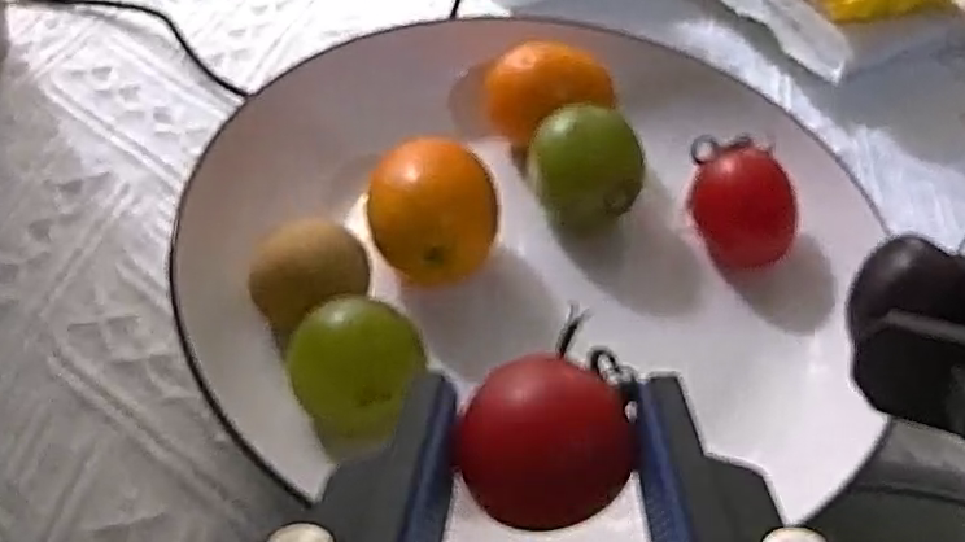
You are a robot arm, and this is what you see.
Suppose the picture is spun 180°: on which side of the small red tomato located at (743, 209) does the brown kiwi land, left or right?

right

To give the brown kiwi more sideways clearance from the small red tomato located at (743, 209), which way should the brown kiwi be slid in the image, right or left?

left

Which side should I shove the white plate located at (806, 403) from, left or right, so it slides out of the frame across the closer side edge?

left

